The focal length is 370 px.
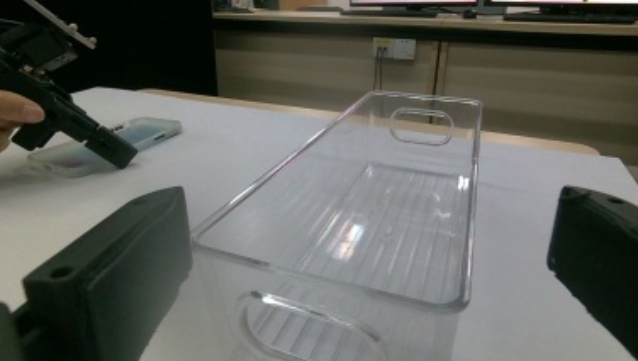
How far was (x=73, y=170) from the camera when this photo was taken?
1.177ft

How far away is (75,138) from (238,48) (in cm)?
148.8

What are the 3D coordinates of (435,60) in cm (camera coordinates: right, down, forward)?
(46.2, -47.8, 143.3)

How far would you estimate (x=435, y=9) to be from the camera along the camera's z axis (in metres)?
1.67

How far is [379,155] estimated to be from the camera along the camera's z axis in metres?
0.36

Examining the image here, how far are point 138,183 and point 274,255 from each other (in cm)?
20.1

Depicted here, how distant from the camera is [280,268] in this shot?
0.12 metres

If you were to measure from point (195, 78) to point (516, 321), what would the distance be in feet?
4.82

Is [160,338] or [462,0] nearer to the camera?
[160,338]

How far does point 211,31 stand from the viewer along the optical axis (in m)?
1.36

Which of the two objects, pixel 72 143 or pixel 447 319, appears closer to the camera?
pixel 447 319

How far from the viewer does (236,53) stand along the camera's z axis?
171.9 cm

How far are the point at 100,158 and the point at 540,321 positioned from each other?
0.40m

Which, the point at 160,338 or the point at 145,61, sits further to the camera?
the point at 145,61

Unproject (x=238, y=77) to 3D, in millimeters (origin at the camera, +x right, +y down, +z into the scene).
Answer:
(-383, -495, 1772)

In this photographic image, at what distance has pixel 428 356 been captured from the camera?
113 mm

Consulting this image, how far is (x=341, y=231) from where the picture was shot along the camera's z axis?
0.27 m
